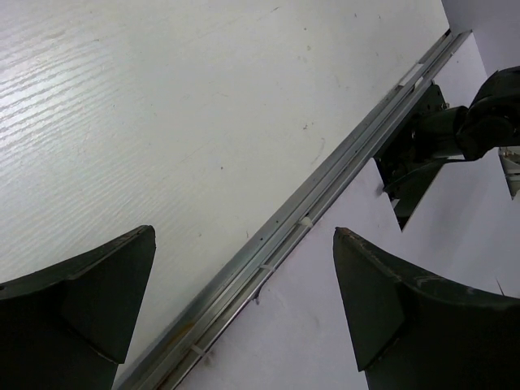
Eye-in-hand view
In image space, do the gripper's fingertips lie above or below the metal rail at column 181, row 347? above
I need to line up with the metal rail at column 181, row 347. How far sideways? left 53 mm
